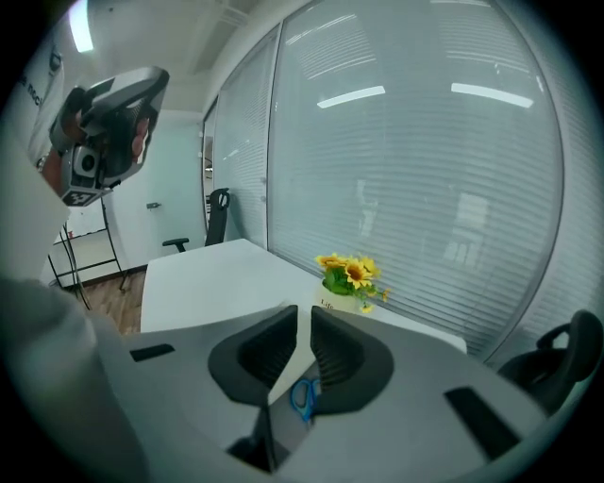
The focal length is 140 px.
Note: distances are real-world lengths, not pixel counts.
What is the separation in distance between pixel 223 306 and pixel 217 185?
4.195ft

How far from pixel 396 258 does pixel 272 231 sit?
23.32 inches

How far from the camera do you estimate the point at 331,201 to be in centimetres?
48.7

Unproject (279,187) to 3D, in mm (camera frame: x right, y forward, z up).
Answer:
(-113, 637, 248)

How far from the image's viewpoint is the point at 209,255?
666 mm

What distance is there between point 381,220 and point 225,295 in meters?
0.55

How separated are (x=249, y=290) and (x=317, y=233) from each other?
1.084 feet

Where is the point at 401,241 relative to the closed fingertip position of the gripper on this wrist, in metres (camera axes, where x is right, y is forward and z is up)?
(0.288, 0.260, 0.049)

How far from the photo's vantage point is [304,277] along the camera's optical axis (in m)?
0.57

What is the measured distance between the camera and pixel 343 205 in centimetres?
45.9

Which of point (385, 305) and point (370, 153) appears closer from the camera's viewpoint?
point (370, 153)

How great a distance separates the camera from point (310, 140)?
1.538ft

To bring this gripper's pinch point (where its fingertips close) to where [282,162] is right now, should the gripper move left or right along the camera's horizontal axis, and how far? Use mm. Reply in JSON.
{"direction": "left", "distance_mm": 89}

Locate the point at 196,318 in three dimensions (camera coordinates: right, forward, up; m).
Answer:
(-0.300, 0.315, -0.218)

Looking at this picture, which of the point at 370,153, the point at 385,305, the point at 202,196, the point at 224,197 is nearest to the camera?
the point at 370,153

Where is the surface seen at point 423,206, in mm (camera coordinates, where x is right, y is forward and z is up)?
(307, 301, 89)

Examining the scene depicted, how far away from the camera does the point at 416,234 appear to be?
1.087 feet

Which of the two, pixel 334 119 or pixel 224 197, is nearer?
pixel 334 119

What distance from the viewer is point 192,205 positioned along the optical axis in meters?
1.89

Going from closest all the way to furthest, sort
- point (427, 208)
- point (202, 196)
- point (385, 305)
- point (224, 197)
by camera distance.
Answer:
point (427, 208) < point (385, 305) < point (224, 197) < point (202, 196)

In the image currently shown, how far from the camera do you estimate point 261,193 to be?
718 mm

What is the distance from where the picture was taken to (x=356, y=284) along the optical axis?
0.30m

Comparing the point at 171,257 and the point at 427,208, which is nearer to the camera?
the point at 427,208

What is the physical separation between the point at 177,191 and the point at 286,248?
86.75 inches

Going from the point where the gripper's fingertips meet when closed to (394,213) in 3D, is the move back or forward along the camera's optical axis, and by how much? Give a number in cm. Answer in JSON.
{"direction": "forward", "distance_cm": 25.2}

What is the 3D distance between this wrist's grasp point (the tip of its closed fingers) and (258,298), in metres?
0.38

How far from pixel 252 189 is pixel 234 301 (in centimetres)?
63.1
